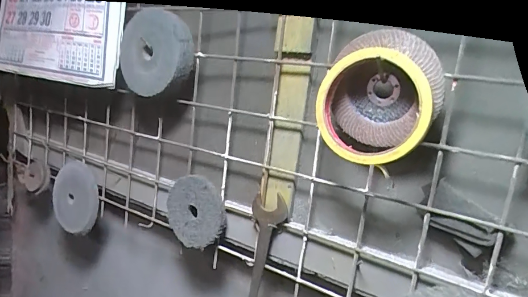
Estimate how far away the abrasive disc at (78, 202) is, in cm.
54.7
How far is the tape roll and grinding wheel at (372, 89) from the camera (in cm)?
29.3
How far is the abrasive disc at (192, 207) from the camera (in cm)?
43.0
